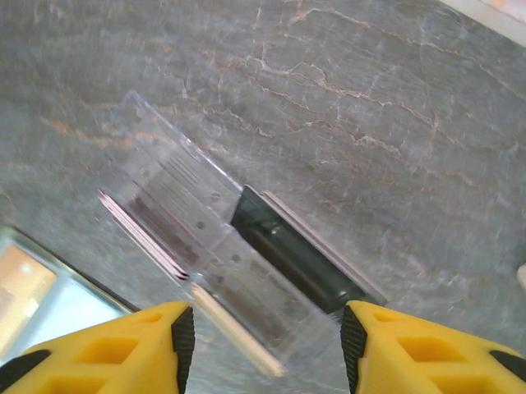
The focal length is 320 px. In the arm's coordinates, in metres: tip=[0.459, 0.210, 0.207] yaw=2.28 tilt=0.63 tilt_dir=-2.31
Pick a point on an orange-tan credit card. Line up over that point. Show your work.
Orange-tan credit card: at (26, 281)
Spot straight below the gripper: (286, 272)
Offset right in the image: about -0.232 m
Offset up in the image: about -0.008 m
Image right, in the arm's axes = (cos(yaw), sin(yaw)) = (cos(2.28), sin(2.28)) = (-0.651, 0.759)
Image up, in the arm's axes = (-sin(yaw), cos(yaw)) = (-0.759, -0.651)
Move = offset right * image right + offset up * image up = -0.232 * (-0.651, 0.759) + (-0.008) * (-0.759, -0.651) = (0.157, -0.171) m
Target = tip + move = (0.459, 0.210) + (0.157, -0.171) = (0.616, 0.039) m
Length of the move = sqrt(0.157^2 + (-0.171)^2) = 0.232 m
Lined up already (within 0.02 m)? 0.232 >= 0.02, so no
